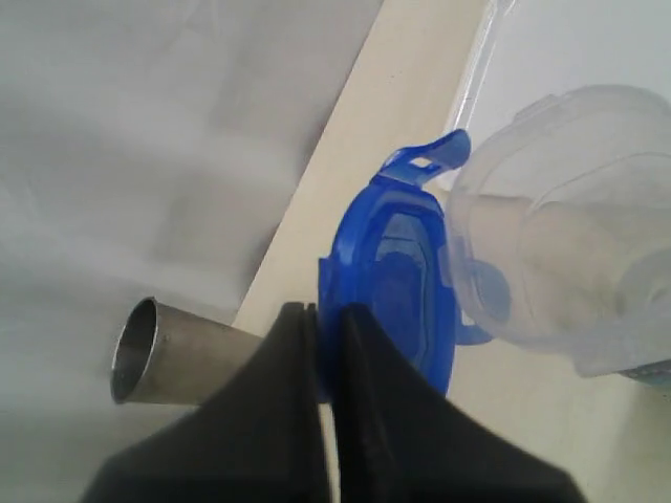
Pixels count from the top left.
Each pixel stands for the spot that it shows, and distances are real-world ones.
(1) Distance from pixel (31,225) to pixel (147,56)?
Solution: 19.1 cm
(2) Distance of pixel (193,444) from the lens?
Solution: 6.1 cm
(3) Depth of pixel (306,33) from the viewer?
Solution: 56.9 cm
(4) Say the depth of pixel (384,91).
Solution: 54.4 cm
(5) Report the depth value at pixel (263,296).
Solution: 59.2 cm
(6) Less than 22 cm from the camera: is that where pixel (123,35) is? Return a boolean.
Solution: false
